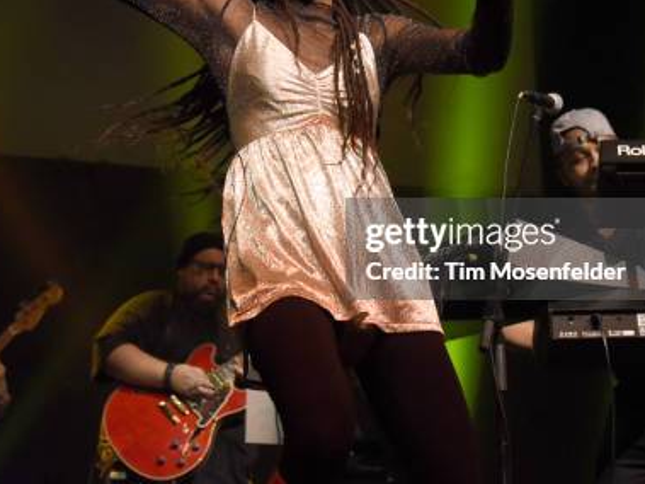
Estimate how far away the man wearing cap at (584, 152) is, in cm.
522.3
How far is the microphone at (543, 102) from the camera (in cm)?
462.5
